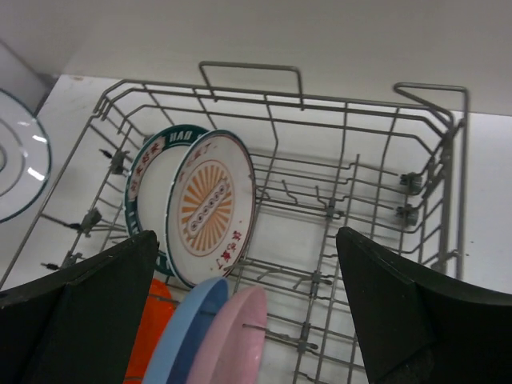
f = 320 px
To shove the teal-rimmed plate at [148, 176] toward the middle of the image, which side of it do you press on, left or right?
left
Stitching this image onto the left end of a panorama, would the teal-rimmed plate at [148, 176] sit nearer the stitch line than the far edge?
no
